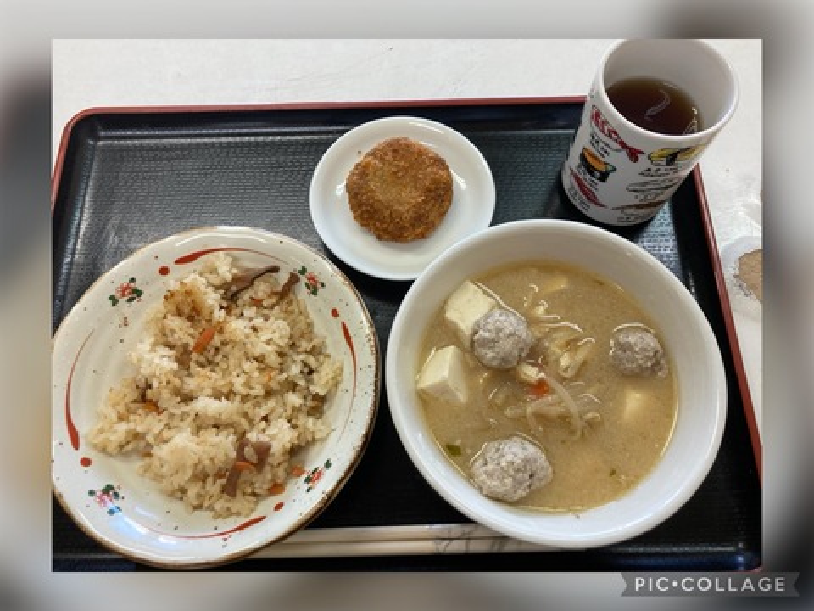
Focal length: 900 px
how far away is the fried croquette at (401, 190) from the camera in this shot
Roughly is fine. 567mm
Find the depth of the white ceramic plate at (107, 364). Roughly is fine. 517mm
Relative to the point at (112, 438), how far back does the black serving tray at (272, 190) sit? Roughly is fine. 88mm
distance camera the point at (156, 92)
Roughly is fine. 601mm
